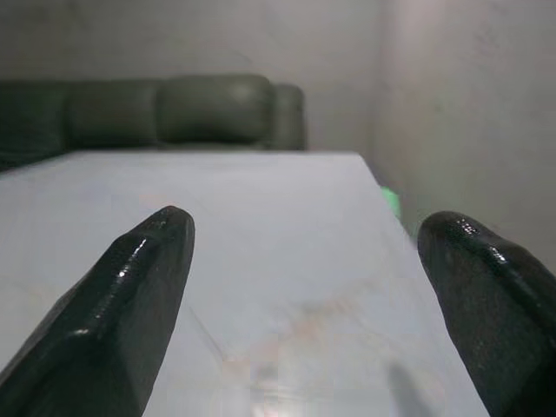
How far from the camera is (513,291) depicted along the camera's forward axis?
65 millimetres

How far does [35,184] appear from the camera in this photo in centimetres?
78.7

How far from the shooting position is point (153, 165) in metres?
0.876

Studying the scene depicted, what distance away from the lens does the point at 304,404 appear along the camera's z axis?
0.202m

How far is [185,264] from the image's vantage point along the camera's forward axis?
3.74 inches

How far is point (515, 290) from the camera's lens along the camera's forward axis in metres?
0.064

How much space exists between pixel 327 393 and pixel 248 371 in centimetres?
5.1

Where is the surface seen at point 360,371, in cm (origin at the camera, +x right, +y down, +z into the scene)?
(5.2, 10.4, 22.3)

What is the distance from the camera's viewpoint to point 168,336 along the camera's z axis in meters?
0.082

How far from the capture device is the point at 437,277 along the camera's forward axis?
92mm

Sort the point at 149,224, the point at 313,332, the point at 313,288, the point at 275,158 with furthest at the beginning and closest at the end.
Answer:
the point at 275,158 → the point at 313,288 → the point at 313,332 → the point at 149,224

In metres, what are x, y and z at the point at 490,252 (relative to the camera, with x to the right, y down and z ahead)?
(0.044, 0.009, 0.073)

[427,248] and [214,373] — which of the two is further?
[214,373]

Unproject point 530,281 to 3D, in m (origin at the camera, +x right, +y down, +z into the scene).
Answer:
(0.046, 0.014, 0.065)

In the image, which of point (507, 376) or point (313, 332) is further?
point (313, 332)

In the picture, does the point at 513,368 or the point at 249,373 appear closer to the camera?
the point at 513,368

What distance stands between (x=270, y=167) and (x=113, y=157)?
422 millimetres

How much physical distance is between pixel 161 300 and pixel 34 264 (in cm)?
35.7

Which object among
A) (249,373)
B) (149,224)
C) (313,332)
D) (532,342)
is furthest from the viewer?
(313,332)

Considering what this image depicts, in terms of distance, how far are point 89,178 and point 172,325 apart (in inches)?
33.53

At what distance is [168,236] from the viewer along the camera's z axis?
81mm

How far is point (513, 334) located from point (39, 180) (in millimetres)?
967
